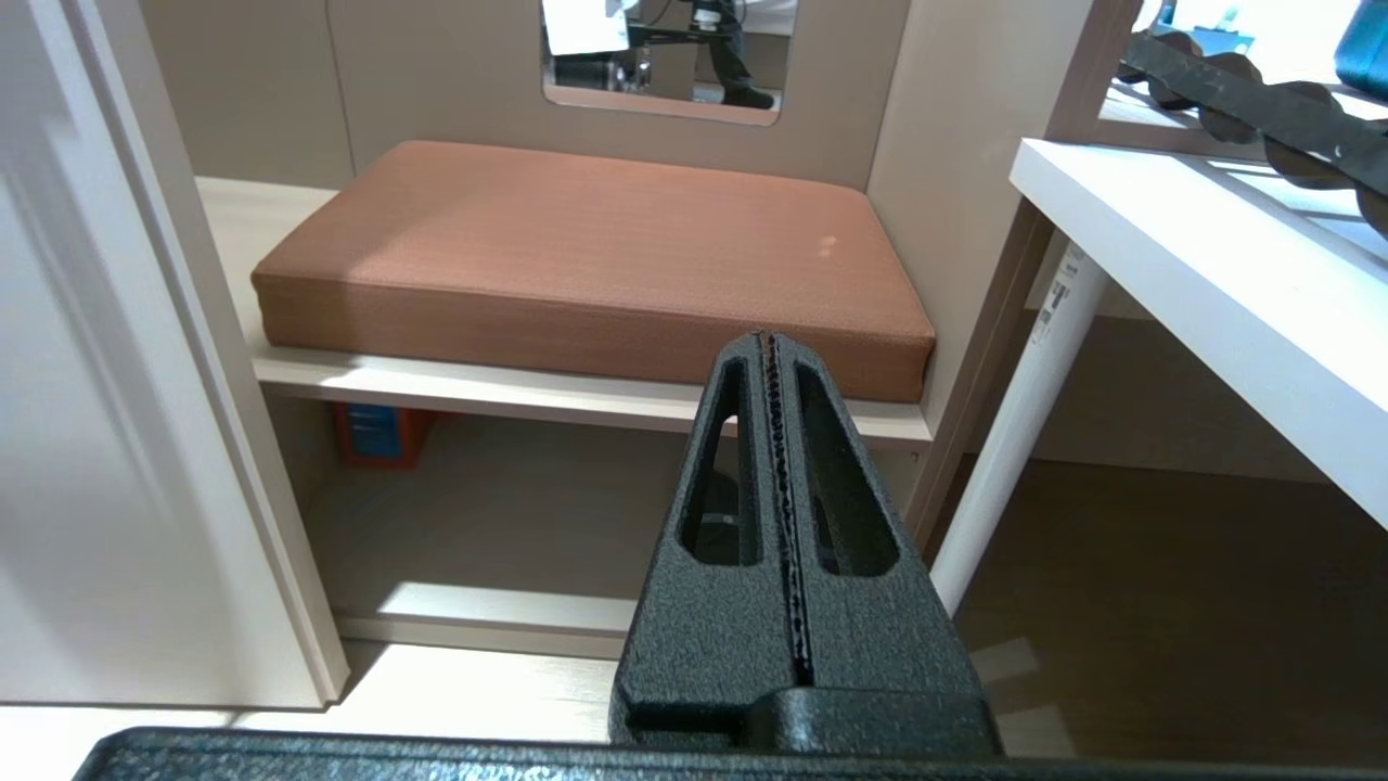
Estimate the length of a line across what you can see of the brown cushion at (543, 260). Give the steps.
Real span ≈ 65.8 cm
Edges: (287, 237), (917, 295)
Span in the image = √((917 − 287)² + (295 − 237)²) = 633 px
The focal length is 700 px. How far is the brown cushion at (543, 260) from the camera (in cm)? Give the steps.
Depth = focal length × real span / span in the image = 700 × 65.8 / 633 = 72.8 cm
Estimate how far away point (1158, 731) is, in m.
0.92
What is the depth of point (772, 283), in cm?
74.0
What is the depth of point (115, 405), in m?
0.57
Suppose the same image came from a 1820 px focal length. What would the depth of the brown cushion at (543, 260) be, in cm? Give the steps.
Depth = focal length × real span / span in the image = 1820 × 65.8 / 633 = 189.2 cm
